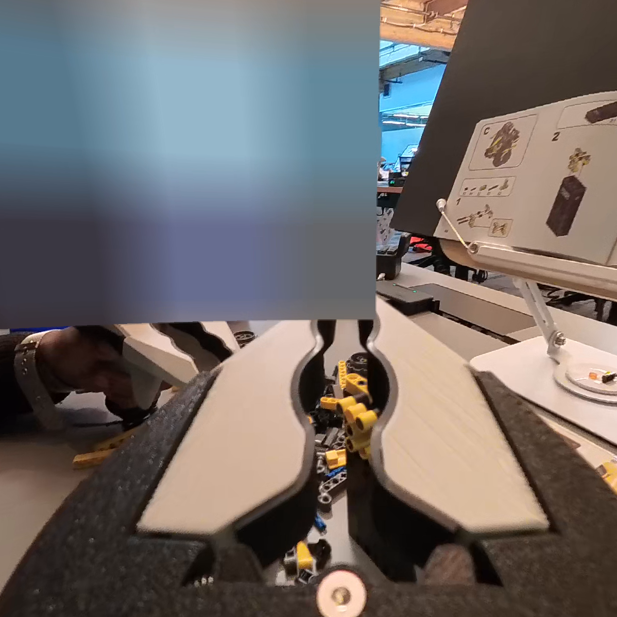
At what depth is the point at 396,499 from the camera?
6.7cm

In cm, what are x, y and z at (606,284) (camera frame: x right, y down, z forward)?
(22.2, -1.7, 28.4)

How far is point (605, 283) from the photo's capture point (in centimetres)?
28.2

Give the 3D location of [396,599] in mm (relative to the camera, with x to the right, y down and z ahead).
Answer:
(11, 37, 49)

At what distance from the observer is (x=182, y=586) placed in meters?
0.06

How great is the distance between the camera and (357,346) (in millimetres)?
526

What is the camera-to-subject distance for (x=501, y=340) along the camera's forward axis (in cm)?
51.8

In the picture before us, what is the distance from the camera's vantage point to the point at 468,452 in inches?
2.83

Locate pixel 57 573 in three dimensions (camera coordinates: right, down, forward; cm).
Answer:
(-3.4, 3.7, 6.0)

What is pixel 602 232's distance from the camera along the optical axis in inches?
11.56

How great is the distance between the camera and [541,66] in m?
0.38

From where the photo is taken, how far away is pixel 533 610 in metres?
0.05
